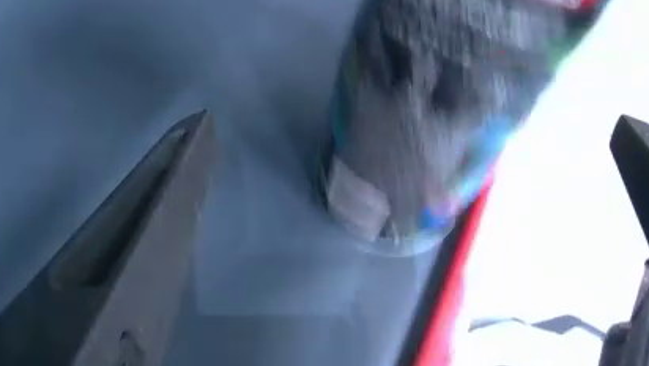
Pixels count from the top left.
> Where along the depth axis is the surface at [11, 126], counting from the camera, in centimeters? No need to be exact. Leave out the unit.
23
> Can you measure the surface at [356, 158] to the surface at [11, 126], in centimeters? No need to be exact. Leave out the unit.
15
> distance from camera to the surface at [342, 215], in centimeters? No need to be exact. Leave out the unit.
21
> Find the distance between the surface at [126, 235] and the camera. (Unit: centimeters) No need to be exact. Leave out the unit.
9
